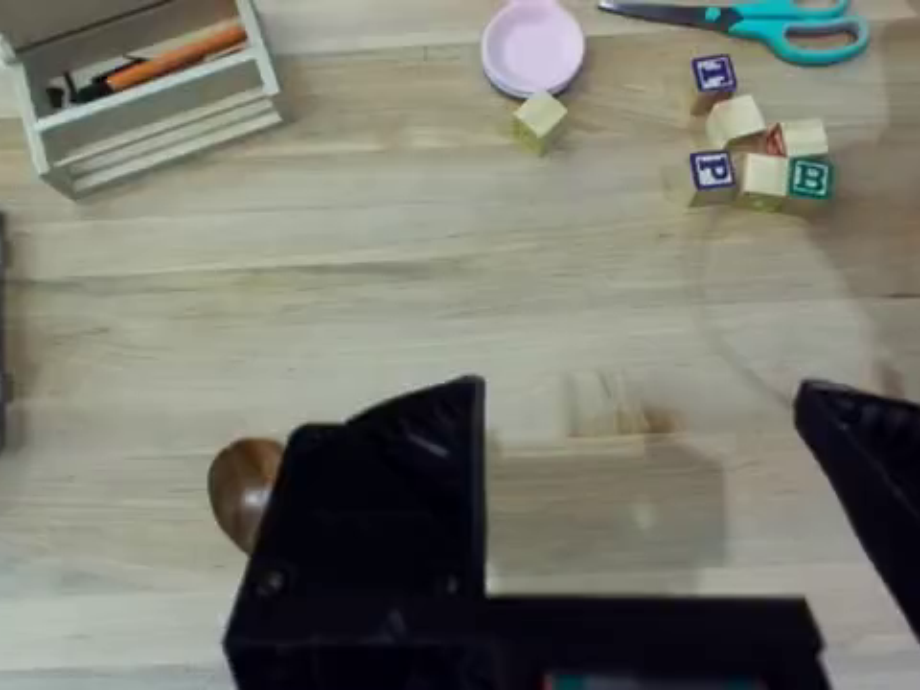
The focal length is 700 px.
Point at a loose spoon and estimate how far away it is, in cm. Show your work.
Position in the image: (244, 485)
Edge pixels: (223, 532), (255, 438)
Size in the image = √((255 - 223)² + (532 - 438)²) = 99 px
Actual size ≈ 6.5 cm
Distance = focal length × actual size / size in the image = 700 × 6.5 / 99 = 46.0 cm
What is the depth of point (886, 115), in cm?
53.9
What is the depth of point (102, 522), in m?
0.489
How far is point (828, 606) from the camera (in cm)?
45.8
